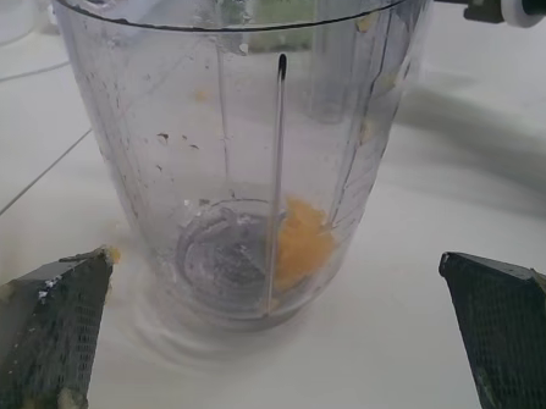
What's the spatial distance between the orange segment at (x=303, y=241) and pixel (x=457, y=155)?
[a] 33.4 cm [b] 21.4 cm
=> [b]
Compute the depth of the orange segment at (x=303, y=241) in camera coordinates.
[a] 18.6 cm [b] 10.6 cm
=> [a]
Pixel (x=359, y=70) further away than pixel (x=4, y=189)?
[a] Yes [b] No
=> [b]
31 cm — is pixel (x=277, y=147) closer than that to the camera?
[a] Yes [b] No
=> [a]
How far does the camera sit from pixel (x=316, y=377)?
[a] 34.5 cm [b] 21.6 cm
=> [b]
how far away is pixel (x=457, y=155) from the camera in this shot
[a] 63.7 cm [b] 20.0 cm [c] 11.2 cm [d] 35.7 cm
=> [d]
Distance of pixel (x=369, y=54) from the lens?
[a] 24.6 cm [b] 3.9 cm [c] 13.2 cm [d] 7.1 cm
=> [c]
Work out how far pixel (x=486, y=115) is from the camera's viewpoint.
[a] 9.3 cm [b] 40.3 cm [c] 84.0 cm [d] 19.4 cm
=> [b]
